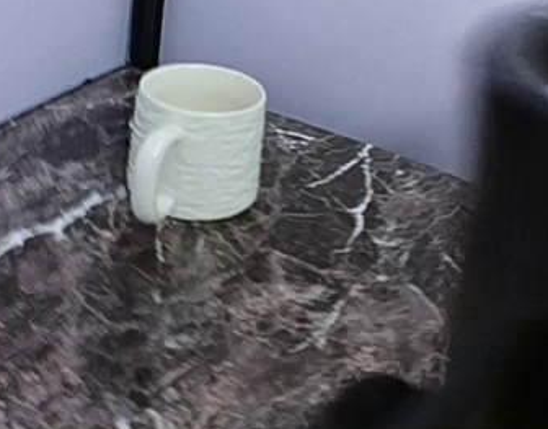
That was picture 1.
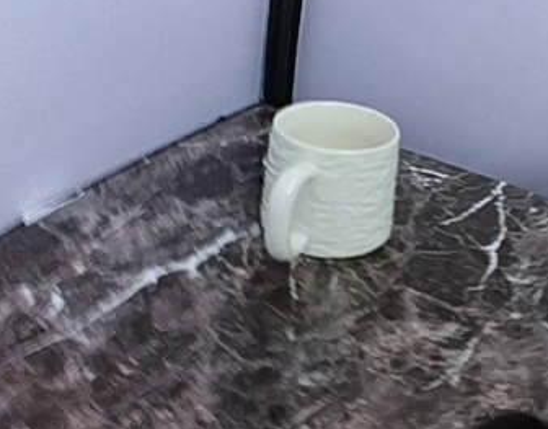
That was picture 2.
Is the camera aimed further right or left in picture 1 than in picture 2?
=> right
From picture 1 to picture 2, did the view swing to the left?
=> yes
